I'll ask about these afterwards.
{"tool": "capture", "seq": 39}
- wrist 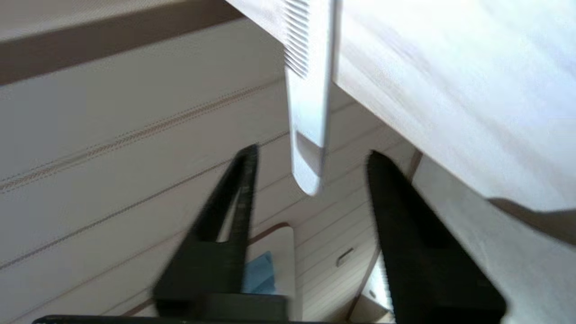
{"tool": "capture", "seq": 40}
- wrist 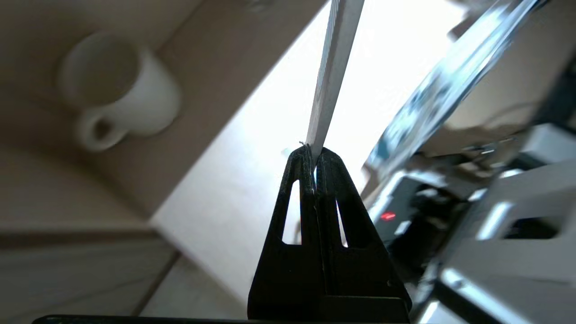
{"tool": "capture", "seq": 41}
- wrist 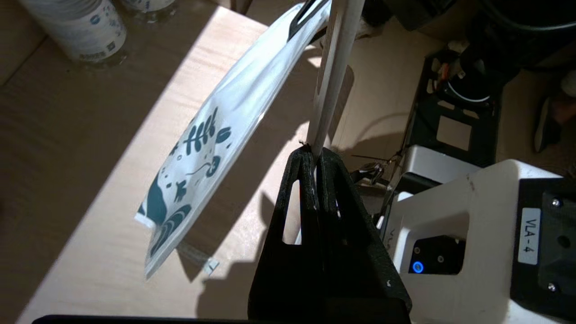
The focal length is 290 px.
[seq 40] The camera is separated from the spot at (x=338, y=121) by 0.360 m.
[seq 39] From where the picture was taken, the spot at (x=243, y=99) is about 0.477 m away.
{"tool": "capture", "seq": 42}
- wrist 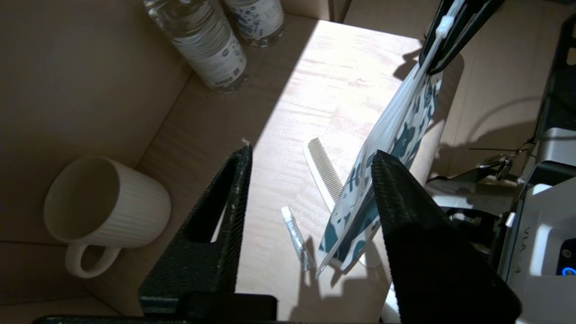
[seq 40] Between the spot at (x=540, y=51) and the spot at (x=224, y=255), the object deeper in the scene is the spot at (x=540, y=51).
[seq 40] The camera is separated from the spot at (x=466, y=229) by 0.427 m.
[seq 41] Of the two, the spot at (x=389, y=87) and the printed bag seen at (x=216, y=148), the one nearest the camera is the printed bag seen at (x=216, y=148).
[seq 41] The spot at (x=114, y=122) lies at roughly 0.319 m from the camera.
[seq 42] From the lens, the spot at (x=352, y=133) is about 0.359 m away.
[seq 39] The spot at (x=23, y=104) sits 0.311 m from the camera.
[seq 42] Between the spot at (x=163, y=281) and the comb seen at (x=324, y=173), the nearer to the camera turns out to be the spot at (x=163, y=281).
